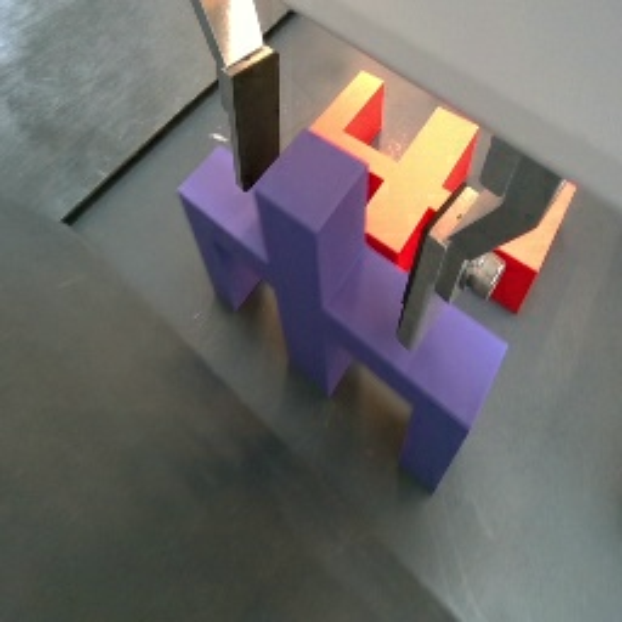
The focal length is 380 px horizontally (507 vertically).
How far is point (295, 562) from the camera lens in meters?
0.14

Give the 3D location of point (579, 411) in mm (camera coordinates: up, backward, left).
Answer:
(-38, -193, -141)

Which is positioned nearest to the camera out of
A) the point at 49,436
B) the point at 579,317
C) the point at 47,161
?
the point at 49,436

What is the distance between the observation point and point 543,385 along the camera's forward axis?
0.659 ft

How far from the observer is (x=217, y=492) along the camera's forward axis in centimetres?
14.4

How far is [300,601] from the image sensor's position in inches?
4.84

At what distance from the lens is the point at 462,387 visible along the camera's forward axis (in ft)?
0.44

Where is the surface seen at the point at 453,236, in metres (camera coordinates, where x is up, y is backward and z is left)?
(0.015, -0.097, -0.038)

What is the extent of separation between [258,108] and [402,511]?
14.9 centimetres

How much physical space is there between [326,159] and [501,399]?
137 millimetres

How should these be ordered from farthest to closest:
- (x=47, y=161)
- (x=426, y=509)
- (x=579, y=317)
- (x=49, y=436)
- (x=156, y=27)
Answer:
(x=156, y=27)
(x=47, y=161)
(x=579, y=317)
(x=426, y=509)
(x=49, y=436)

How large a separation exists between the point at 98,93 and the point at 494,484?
0.33m

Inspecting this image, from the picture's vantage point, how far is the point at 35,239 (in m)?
0.23

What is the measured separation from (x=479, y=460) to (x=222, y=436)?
0.413 ft

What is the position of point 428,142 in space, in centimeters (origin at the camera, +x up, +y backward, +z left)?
(8.3, -24.4, -8.1)

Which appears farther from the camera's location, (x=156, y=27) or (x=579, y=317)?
(x=156, y=27)

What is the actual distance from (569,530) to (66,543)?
0.20 meters

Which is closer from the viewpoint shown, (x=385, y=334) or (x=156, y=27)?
(x=385, y=334)

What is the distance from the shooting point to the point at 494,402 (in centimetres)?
19.9

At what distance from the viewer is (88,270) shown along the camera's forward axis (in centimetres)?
23.4

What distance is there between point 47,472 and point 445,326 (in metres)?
0.14

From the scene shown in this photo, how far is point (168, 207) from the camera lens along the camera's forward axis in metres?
0.28

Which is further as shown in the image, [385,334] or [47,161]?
[47,161]
